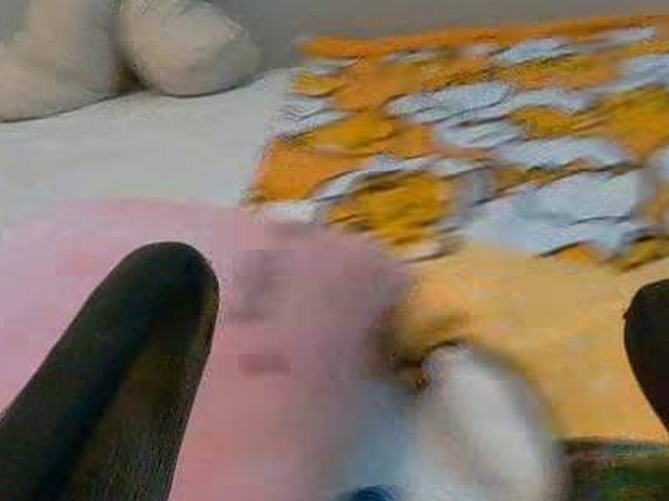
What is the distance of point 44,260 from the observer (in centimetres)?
29.3

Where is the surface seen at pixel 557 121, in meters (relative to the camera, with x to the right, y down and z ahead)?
(0.252, -0.145, 0.738)

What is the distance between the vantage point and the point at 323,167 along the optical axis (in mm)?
708

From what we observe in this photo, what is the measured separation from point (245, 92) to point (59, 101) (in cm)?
29.8

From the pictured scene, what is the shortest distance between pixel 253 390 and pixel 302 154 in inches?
21.36

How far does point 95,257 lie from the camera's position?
288 mm

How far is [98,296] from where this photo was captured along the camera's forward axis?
89mm

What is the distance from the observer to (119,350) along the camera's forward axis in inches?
2.94

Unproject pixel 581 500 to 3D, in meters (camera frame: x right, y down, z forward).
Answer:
(0.103, 0.104, 0.273)

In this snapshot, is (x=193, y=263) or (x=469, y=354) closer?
(x=193, y=263)

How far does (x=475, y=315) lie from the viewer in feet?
1.236

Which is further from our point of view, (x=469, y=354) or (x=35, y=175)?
(x=35, y=175)

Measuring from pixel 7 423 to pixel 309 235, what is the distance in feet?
0.882

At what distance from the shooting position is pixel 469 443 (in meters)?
0.325

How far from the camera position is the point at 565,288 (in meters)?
0.398

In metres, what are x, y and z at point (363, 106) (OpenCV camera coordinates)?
(0.038, -0.188, 0.873)

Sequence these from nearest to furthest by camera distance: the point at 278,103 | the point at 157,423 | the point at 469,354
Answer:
the point at 157,423
the point at 469,354
the point at 278,103

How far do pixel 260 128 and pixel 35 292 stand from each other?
2.113ft

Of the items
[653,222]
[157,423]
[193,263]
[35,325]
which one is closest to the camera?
[157,423]

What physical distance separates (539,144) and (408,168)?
0.470 feet

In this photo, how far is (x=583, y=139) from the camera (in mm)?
685

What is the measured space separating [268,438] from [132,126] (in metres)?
0.824

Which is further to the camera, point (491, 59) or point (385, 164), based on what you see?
point (491, 59)
